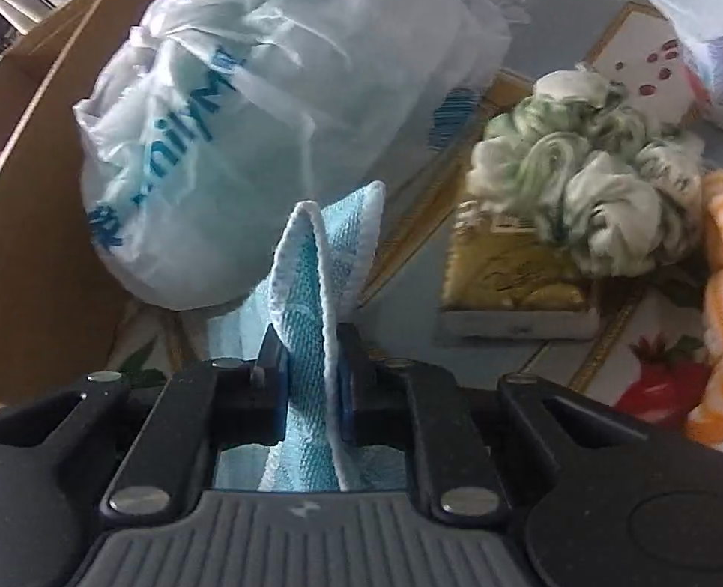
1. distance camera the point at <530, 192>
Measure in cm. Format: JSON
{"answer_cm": 17.1}
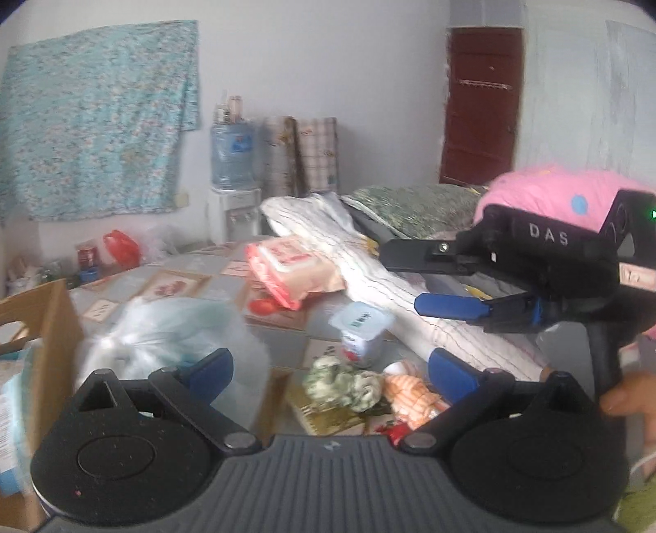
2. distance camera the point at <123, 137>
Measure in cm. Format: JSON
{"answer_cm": 132.4}
